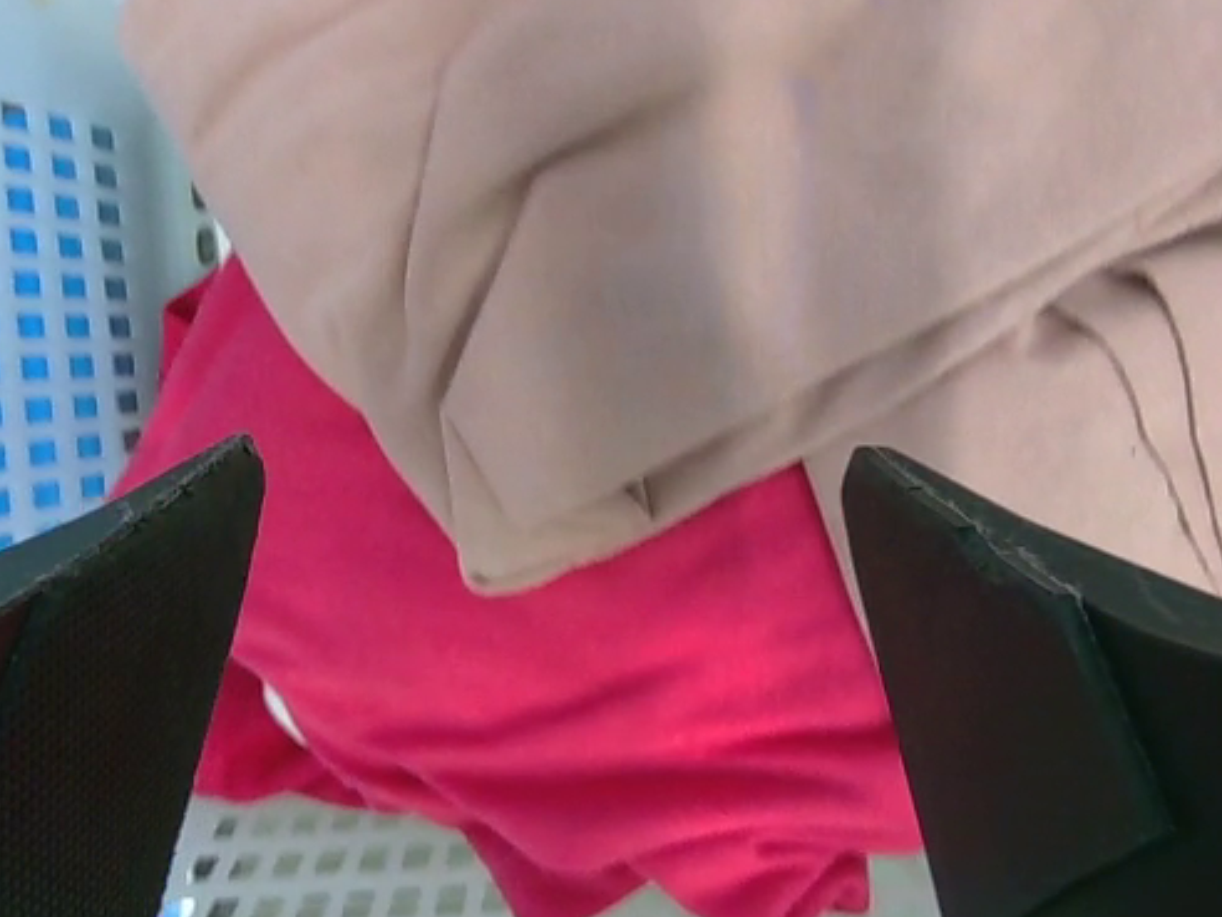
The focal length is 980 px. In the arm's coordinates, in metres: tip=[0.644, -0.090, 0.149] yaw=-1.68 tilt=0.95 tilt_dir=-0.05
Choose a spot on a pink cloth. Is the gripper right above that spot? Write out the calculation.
Pink cloth: pixel (666, 716)
Spot straight below the gripper: (572, 457)
Offset right in the image ≈ 0.017 m
Offset up in the image ≈ -0.052 m
Image right, in the arm's axes = (cos(yaw), sin(yaw)) = (cos(-1.68), sin(-1.68)) = (-0.109, -0.994)
Image up, in the arm's axes = (-sin(yaw), cos(yaw)) = (0.994, -0.109)
Move = offset right × image right + offset up × image up = 0.017 × (-0.109, -0.994) + (-0.052) × (0.994, -0.109) = (-0.054, -0.011) m
New position = tip + move = (0.644, -0.090) + (-0.054, -0.011) = (0.590, -0.101) m
Length of the move = √((-0.054)² + (-0.011)²) = 0.055 m
Lined up (within 0.02 m)? 0.055 ≥ 0.02, so no
